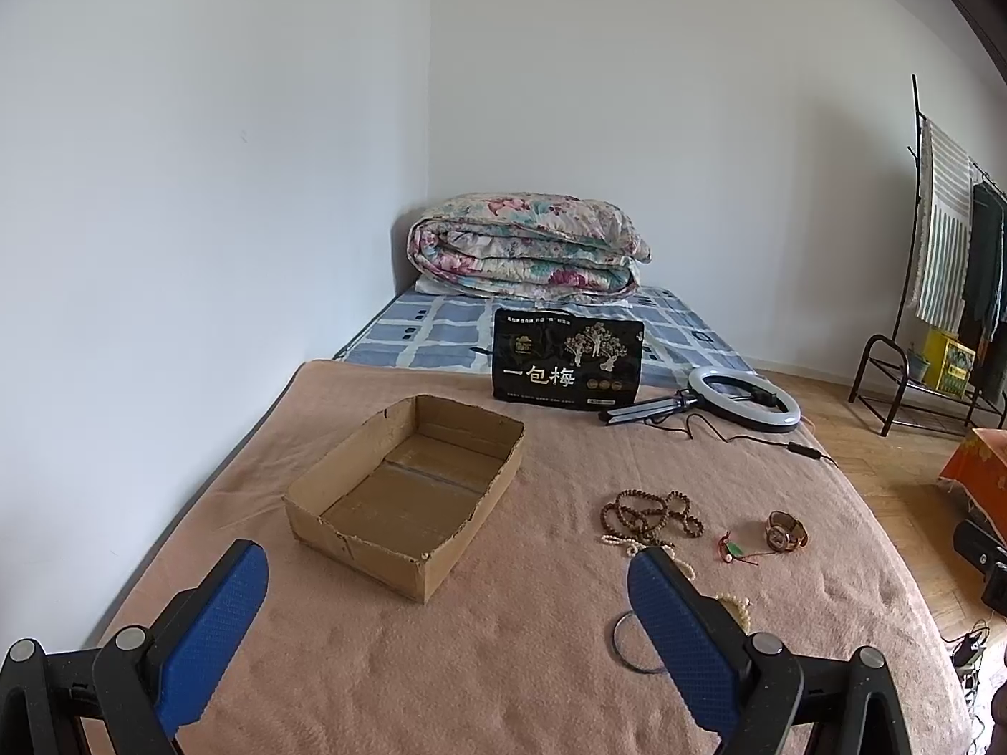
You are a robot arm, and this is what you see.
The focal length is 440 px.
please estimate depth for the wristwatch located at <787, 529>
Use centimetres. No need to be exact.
Maybe 42 centimetres.
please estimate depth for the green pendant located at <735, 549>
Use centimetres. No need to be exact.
Maybe 41 centimetres.
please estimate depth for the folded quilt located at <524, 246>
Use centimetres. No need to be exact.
Maybe 124 centimetres.
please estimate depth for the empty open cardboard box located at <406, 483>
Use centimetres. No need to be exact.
Maybe 52 centimetres.
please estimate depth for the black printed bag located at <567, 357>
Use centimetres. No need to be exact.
Maybe 66 centimetres.
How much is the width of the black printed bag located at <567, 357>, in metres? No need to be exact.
Maybe 0.15 metres.
